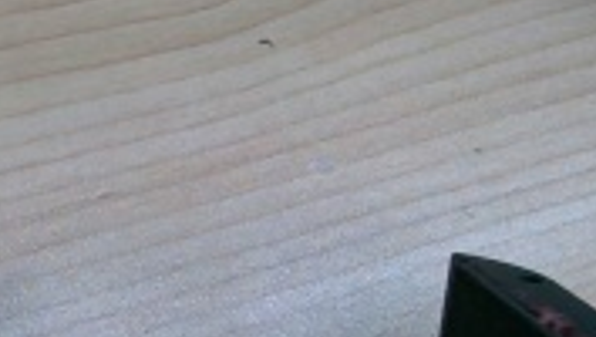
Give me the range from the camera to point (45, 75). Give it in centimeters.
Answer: 13.8 centimeters
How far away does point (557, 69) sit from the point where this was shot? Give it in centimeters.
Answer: 16.2 centimeters
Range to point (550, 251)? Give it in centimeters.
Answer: 13.5 centimeters
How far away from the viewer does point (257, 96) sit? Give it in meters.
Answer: 0.144 meters
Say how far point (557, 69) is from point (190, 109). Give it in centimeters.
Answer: 7.5 centimeters
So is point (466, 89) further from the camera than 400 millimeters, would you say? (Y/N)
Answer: N
